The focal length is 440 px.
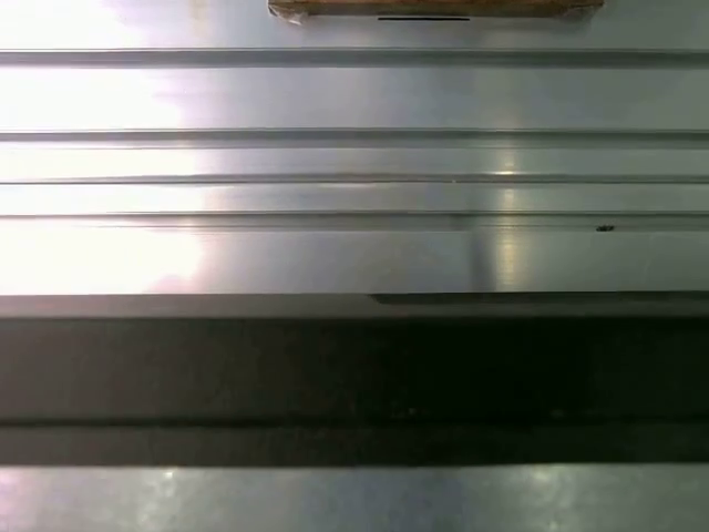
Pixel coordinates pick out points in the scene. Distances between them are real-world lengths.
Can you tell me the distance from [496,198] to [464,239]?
26 mm

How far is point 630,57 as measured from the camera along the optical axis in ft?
0.702

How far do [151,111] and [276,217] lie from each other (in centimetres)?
7.9

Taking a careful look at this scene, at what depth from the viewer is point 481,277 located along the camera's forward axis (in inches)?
8.95

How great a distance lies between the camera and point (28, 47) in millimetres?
211

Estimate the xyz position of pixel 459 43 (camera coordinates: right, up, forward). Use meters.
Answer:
(0.052, 0.111, 0.213)

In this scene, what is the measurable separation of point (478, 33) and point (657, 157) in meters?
0.109

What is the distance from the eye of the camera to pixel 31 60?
21.1 cm

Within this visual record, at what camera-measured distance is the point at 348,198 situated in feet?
0.712

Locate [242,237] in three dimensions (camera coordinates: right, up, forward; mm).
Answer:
(-56, 17, 222)

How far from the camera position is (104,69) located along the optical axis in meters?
0.212

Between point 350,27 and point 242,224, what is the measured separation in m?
0.110

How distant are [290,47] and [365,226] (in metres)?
0.094

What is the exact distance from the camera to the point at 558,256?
0.744ft

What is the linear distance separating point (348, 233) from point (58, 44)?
168 millimetres

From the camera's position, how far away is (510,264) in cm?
22.7

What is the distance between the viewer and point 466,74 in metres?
0.213

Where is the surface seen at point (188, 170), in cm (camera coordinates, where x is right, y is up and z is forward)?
(-8.0, 4.9, 21.4)
